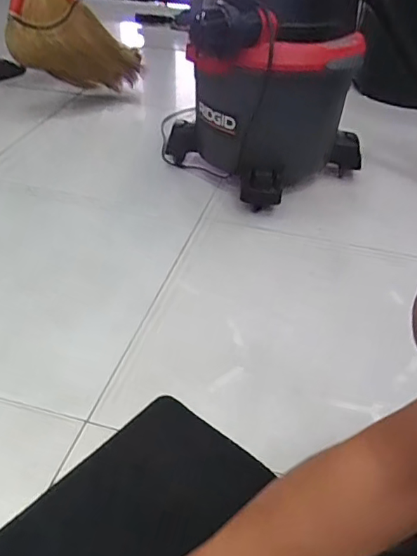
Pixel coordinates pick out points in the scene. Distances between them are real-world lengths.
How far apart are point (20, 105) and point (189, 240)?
3.225 feet

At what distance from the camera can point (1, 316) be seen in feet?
3.037

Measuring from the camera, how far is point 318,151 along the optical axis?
1294 mm

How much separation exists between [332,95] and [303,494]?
3.163 ft

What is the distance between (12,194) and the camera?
49.50 inches

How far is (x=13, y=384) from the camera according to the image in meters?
0.784

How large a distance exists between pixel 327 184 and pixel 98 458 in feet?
3.026

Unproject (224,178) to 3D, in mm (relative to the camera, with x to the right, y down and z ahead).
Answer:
(39, -231, 1232)

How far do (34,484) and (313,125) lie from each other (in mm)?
974

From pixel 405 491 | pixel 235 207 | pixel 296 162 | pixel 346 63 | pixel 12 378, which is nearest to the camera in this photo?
pixel 405 491

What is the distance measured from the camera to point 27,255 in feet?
3.540

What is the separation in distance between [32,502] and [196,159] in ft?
3.041

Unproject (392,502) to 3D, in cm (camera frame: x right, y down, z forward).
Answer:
(13.2, 16.1, 35.0)

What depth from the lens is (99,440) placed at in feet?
2.288

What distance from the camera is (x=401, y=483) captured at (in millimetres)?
345

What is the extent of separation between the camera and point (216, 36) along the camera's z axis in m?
1.013

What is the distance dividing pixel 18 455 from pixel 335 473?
480 mm

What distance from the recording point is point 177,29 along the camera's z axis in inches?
95.94

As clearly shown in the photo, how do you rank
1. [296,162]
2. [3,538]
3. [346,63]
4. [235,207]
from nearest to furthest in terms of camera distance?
[3,538]
[346,63]
[235,207]
[296,162]

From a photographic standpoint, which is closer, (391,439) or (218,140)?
(391,439)

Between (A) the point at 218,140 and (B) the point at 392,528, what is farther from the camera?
(A) the point at 218,140

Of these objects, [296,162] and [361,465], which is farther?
[296,162]

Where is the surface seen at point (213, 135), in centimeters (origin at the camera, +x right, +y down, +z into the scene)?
(1.1, -33.8, 126.6)
